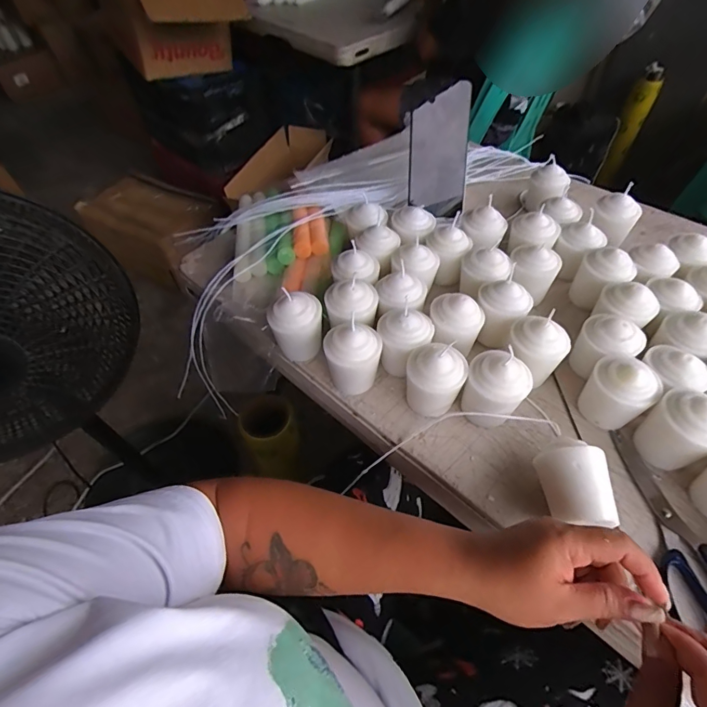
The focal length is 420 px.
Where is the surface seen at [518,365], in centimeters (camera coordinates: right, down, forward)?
(15.0, 1.1, 37.9)

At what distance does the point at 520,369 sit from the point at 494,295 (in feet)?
0.350

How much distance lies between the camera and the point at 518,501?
37.4 centimetres

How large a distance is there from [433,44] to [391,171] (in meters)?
0.719

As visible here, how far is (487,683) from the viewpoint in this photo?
40.1 centimetres

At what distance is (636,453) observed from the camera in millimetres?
402

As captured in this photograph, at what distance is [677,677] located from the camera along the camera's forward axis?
0.768 feet

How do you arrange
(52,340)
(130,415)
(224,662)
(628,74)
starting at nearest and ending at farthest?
1. (224,662)
2. (52,340)
3. (130,415)
4. (628,74)

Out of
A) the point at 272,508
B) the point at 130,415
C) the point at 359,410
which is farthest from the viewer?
the point at 130,415

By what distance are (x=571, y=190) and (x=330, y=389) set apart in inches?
21.64

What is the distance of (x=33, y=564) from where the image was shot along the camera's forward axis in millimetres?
210

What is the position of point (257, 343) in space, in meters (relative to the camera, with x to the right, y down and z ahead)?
(-0.118, -0.012, 0.512)

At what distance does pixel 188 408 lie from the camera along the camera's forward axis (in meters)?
1.299

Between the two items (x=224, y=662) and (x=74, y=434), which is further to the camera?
(x=74, y=434)

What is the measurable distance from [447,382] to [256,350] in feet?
0.823

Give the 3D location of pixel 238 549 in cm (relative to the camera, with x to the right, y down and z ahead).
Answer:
(-8.7, 14.8, 31.3)

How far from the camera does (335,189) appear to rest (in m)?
0.610

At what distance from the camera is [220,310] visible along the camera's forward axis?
49.7 cm

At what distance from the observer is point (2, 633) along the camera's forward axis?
176 millimetres

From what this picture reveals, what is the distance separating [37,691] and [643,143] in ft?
7.965

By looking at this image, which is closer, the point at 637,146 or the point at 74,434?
the point at 74,434

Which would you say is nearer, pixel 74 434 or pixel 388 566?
pixel 388 566

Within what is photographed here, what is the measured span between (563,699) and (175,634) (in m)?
0.385
